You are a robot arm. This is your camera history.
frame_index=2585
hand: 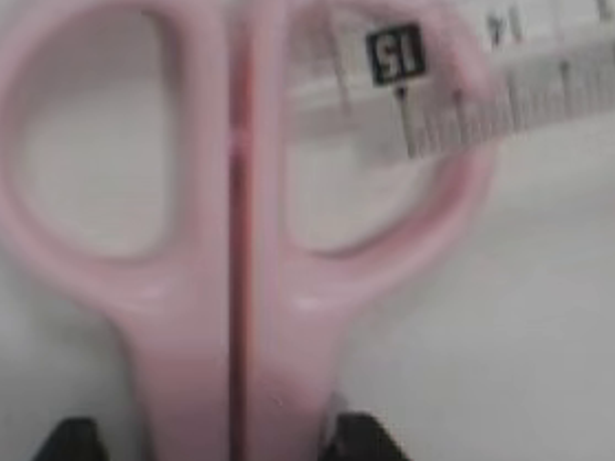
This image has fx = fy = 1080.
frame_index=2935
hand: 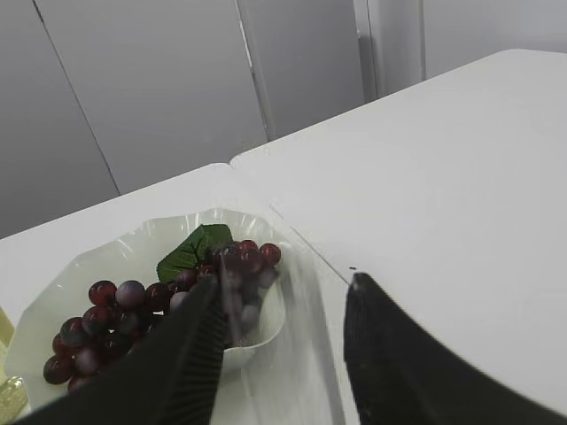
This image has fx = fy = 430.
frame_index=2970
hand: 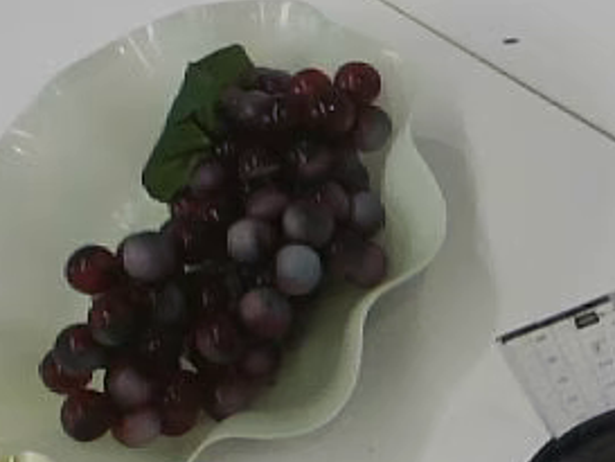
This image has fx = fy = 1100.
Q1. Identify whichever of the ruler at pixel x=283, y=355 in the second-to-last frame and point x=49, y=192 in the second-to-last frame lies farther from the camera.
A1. point x=49, y=192 in the second-to-last frame

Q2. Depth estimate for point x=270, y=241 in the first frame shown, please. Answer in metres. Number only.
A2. 0.11

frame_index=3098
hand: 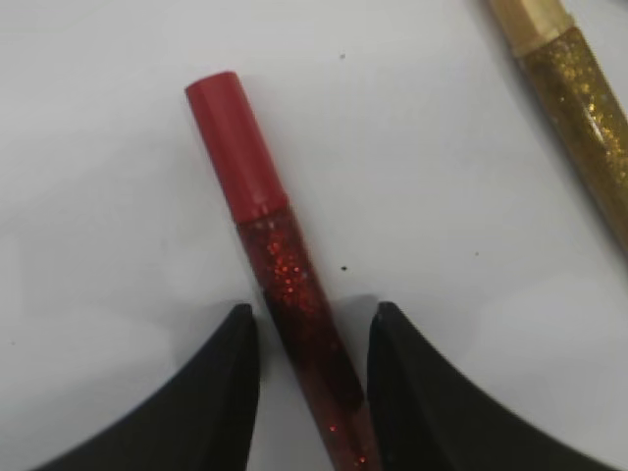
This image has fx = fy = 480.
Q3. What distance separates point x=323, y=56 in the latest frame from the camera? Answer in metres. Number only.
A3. 0.12

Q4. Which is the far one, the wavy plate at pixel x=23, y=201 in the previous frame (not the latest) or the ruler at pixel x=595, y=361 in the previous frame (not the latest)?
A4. wavy plate

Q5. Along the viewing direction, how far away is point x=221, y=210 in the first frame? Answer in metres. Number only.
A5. 0.11

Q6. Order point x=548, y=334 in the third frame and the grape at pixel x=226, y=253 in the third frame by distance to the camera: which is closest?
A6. point x=548, y=334 in the third frame

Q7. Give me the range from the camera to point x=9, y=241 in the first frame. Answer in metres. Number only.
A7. 0.11

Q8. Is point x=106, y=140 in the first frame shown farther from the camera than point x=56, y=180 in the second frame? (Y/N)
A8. N

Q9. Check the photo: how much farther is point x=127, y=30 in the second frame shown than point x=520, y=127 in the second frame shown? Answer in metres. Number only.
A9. 0.43

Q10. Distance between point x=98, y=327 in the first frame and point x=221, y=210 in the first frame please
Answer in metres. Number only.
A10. 0.02

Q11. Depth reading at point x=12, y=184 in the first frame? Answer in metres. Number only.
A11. 0.11

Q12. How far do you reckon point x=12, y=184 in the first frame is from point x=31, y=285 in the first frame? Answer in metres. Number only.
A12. 0.01

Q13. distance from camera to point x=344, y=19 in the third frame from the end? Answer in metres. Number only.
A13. 1.23

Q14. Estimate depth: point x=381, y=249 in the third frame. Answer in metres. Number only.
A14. 0.43

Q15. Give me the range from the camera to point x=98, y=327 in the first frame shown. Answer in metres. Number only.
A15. 0.11

